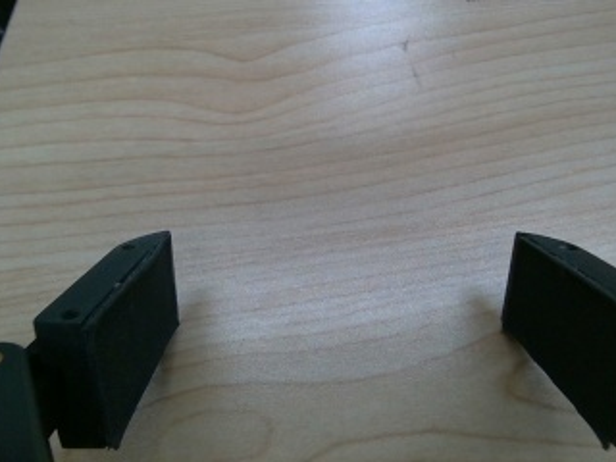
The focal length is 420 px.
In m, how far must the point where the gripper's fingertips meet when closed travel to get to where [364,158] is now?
0.033

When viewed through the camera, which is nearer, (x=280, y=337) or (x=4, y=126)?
(x=280, y=337)

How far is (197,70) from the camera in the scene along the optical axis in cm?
14.7

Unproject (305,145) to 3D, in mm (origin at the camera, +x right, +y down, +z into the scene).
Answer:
(-1, -27, 129)

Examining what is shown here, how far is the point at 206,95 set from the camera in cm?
14.1

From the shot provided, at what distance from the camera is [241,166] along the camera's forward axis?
0.415ft

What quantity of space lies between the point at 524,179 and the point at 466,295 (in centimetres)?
4.1

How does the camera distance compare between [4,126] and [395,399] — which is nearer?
[395,399]

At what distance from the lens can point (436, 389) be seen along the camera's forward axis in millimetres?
96

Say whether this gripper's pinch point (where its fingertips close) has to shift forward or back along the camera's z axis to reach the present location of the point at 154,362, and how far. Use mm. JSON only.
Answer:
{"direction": "back", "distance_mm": 33}

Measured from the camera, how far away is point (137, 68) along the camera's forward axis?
0.487ft

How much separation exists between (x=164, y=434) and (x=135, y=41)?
136 mm

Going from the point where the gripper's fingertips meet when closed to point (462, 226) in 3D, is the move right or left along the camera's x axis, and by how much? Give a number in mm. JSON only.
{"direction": "right", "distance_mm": 34}

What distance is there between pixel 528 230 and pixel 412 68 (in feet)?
0.222

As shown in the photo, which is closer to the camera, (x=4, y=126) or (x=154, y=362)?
(x=154, y=362)

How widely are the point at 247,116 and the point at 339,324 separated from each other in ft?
0.242

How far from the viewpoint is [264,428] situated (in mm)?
93

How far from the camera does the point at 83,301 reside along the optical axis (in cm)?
6.6

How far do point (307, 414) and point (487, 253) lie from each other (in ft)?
0.203

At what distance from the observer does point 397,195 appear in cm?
12.0

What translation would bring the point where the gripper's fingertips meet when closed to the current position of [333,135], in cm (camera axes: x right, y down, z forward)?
(0.0, -3.7, 1.7)

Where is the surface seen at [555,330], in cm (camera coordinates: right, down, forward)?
(4.5, 1.8, 7.6)

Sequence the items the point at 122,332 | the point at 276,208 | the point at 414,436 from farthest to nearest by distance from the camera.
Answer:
1. the point at 276,208
2. the point at 414,436
3. the point at 122,332

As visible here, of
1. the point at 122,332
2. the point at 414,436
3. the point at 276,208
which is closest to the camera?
the point at 122,332

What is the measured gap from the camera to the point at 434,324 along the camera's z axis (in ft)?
0.337

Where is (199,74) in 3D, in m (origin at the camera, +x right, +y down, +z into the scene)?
(-0.038, -0.055, 0.146)

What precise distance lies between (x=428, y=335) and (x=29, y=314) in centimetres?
10.2
